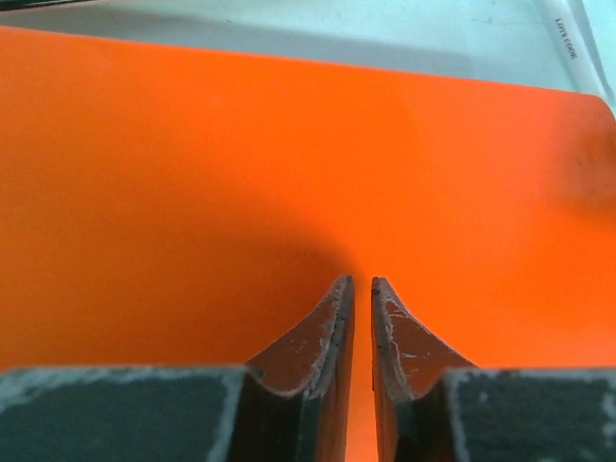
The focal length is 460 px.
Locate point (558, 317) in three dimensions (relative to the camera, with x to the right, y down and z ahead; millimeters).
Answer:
(111, 39, 189)

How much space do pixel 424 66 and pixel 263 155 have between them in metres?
0.190

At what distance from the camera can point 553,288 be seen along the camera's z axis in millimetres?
192

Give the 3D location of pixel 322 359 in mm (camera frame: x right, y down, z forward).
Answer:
(3, 23, 81)

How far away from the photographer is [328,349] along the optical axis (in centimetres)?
8.7

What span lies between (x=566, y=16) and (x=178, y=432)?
48.3 centimetres

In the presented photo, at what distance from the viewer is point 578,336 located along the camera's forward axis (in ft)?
0.626

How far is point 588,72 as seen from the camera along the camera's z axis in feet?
1.306

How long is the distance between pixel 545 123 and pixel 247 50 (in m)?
0.156

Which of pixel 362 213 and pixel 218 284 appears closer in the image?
pixel 218 284

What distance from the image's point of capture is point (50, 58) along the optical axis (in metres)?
0.141

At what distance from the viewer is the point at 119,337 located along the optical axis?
0.127m

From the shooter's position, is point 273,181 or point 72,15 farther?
point 72,15

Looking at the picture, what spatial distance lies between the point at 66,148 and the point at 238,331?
0.232 ft

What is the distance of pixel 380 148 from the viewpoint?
0.176 metres

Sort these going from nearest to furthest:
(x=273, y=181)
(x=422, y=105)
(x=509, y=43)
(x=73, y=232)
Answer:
(x=73, y=232) < (x=273, y=181) < (x=422, y=105) < (x=509, y=43)

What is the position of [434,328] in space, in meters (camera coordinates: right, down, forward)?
(0.047, 0.036, 0.164)

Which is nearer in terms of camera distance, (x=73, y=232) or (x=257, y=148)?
(x=73, y=232)

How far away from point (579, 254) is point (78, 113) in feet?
0.698

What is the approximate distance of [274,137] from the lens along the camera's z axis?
16.1 centimetres

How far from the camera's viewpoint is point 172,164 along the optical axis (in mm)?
145

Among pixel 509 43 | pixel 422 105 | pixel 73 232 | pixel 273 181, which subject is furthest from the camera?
pixel 509 43

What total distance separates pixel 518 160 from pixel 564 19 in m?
0.281
